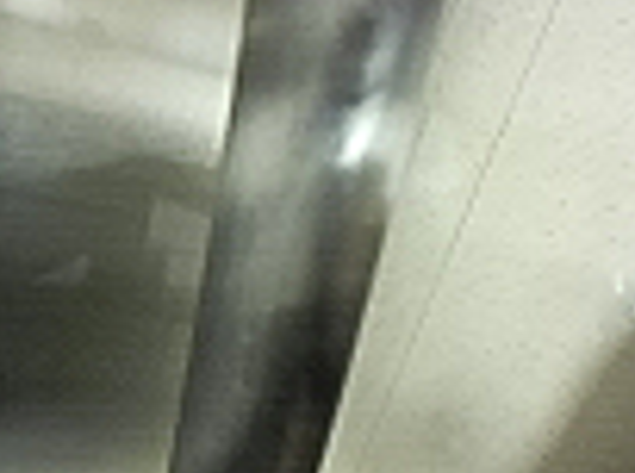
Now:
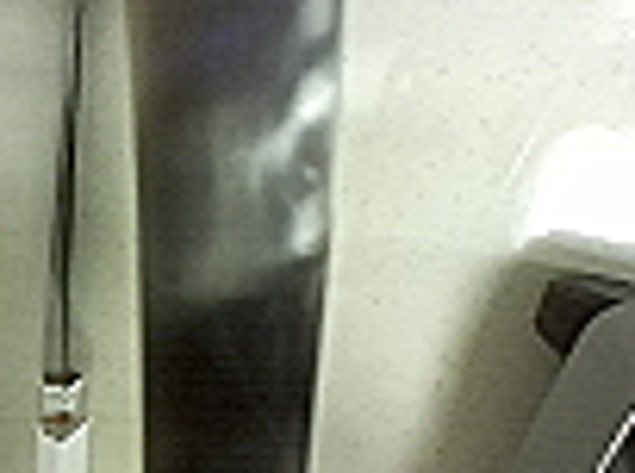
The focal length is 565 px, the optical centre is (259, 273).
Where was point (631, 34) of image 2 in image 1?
out of view
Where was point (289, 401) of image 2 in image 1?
on the gripper
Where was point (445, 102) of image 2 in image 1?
[630, 145]
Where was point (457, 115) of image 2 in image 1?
out of view
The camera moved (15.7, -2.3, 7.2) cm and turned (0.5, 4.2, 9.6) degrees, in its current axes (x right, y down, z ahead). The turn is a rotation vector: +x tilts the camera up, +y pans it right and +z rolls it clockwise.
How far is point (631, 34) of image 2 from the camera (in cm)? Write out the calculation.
In image 1: out of view, so can't triangulate
Estimated depth: about 58.5 cm
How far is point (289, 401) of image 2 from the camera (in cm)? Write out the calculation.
In image 1: it moves with the camera, so can't triangulate
Estimated depth: about 9.8 cm
